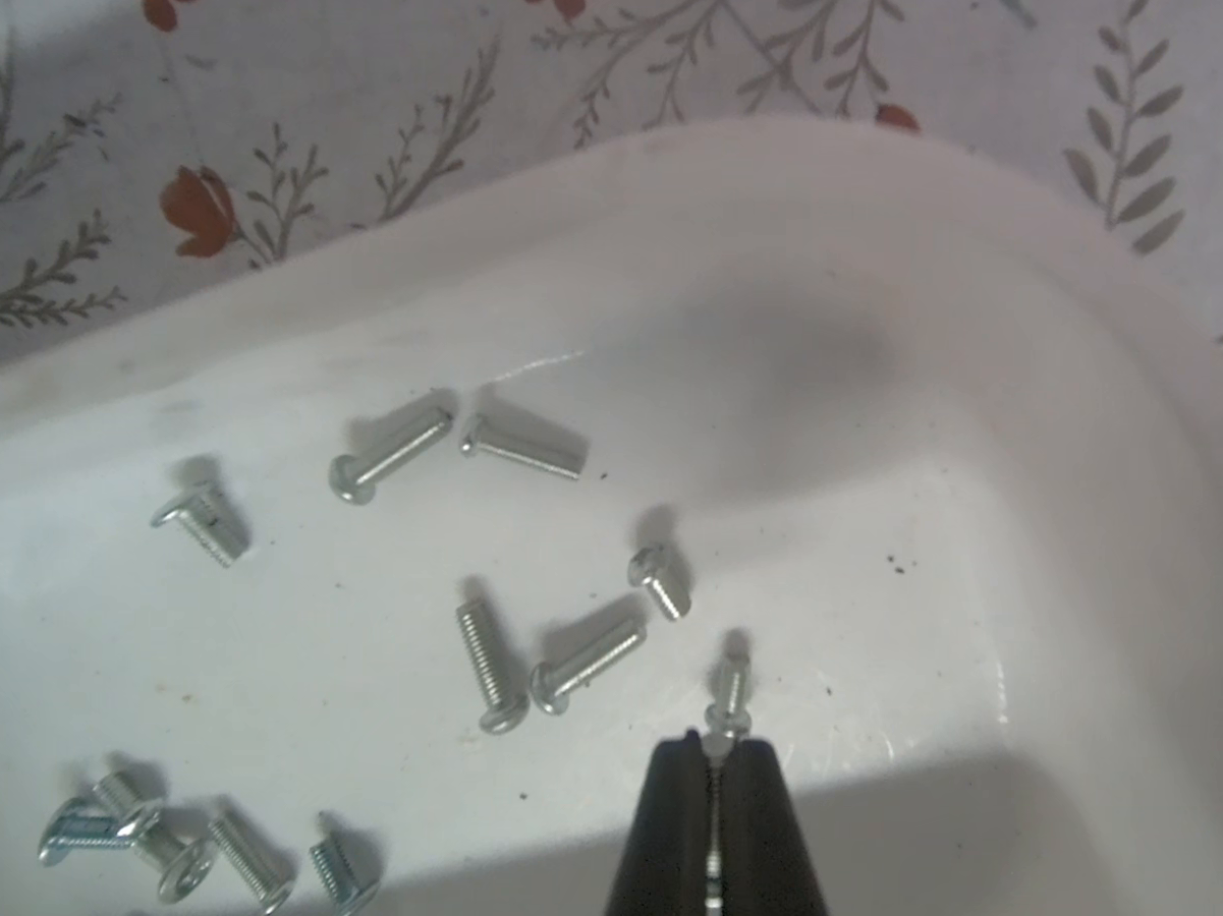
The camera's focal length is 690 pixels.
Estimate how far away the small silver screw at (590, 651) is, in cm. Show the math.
Physical span ~ 2.6 cm
Edges: (534, 702), (630, 617)
Span in the image = sqrt((630 - 534)**2 + (702 - 617)**2) = 128 px
Depth = focal length * physical span / span in the image = 690 * 2.6 / 128 = 14.0 cm
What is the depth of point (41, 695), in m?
0.15
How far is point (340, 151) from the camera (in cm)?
12.6
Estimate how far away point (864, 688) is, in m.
0.13
